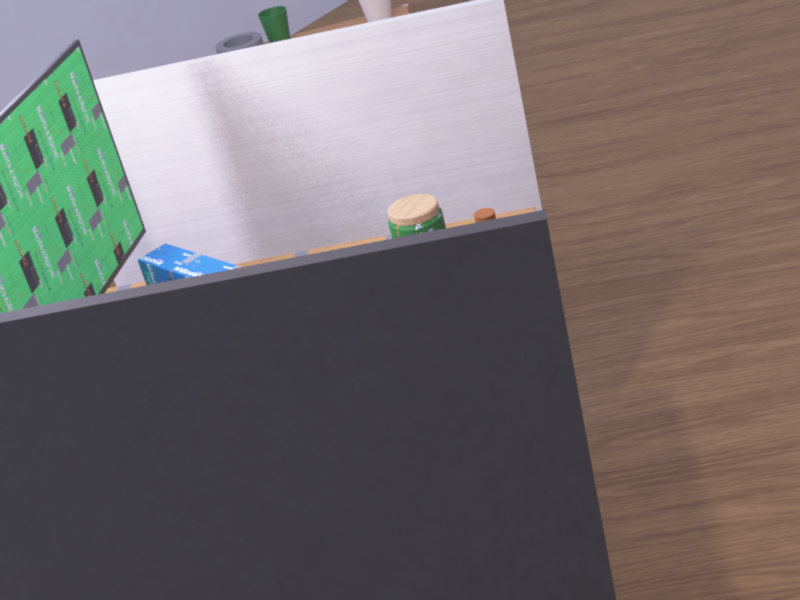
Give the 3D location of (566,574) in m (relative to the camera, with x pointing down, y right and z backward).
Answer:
(0.295, 0.179, -1.442)

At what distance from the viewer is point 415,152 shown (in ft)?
7.942

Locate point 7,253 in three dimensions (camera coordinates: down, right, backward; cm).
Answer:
(-6.2, -52.6, -179.8)

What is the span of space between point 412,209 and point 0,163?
0.602m

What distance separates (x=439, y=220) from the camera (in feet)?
6.658

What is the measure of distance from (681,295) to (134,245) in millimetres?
1508

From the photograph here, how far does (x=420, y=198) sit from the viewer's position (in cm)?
205.5

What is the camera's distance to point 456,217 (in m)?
2.485

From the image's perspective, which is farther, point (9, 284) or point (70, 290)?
point (70, 290)

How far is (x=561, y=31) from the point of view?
16.208 ft

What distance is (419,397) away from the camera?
4.360 ft

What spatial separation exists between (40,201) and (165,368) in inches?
26.68

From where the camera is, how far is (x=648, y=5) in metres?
4.978

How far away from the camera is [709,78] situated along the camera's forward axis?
4.275 metres

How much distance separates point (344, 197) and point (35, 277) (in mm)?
744

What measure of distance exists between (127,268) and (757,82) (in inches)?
93.74

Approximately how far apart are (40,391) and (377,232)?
1.234m

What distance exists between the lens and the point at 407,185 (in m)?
2.454

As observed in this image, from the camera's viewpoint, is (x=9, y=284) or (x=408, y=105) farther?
(x=408, y=105)

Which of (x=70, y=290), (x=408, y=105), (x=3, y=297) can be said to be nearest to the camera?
(x=3, y=297)

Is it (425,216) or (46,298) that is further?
(425,216)

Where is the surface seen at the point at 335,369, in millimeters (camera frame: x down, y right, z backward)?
(68, -63, -1313)

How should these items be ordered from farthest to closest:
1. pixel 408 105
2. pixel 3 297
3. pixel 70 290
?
pixel 408 105 > pixel 70 290 > pixel 3 297
